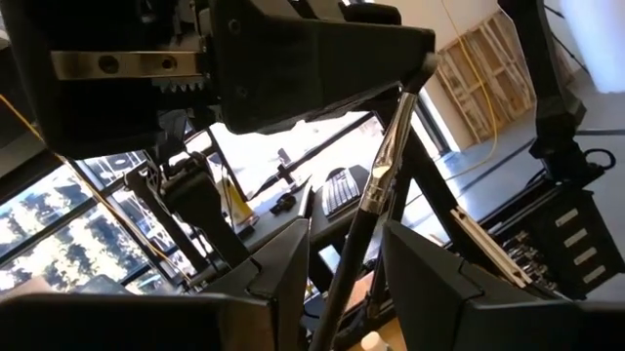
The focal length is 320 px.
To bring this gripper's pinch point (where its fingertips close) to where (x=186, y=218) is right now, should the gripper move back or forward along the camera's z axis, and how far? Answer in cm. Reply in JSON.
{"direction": "forward", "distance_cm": 36.9}

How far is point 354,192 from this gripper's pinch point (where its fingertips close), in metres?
0.968

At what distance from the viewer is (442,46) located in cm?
312.9

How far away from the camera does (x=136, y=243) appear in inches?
124.84

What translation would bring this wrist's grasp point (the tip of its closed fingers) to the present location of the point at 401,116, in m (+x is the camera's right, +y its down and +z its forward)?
(0.021, -0.041, 0.002)

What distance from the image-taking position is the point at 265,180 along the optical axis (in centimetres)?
291.7

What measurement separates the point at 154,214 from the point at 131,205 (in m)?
2.452

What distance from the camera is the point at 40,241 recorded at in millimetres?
3041

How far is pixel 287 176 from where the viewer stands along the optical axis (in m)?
3.161

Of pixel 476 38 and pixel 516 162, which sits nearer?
pixel 516 162

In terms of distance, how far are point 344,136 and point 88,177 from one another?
2.566 m

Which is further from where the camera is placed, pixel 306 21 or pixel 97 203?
pixel 97 203

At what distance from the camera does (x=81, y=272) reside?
3128 mm

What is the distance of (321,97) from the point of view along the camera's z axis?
0.121m

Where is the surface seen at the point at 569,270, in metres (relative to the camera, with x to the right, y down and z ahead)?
(0.469, 0.170, 0.576)

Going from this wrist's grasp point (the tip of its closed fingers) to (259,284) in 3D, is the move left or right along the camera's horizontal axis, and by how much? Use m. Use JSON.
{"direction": "left", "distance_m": 0.021}

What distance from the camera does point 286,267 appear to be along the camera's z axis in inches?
2.74

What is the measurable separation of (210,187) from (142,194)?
681 mm

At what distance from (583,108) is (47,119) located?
0.711m

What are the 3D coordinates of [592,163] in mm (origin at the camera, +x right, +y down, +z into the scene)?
(505, -28, 571)

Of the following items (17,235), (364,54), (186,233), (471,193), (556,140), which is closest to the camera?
(364,54)

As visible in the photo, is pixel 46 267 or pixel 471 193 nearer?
pixel 471 193

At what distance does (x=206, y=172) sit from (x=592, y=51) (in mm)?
3387

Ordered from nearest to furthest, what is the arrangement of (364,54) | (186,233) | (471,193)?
(364,54)
(186,233)
(471,193)

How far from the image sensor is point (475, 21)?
3.088 metres

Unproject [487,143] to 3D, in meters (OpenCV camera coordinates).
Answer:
(1.744, -0.353, 3.180)

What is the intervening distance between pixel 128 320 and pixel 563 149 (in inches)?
27.75
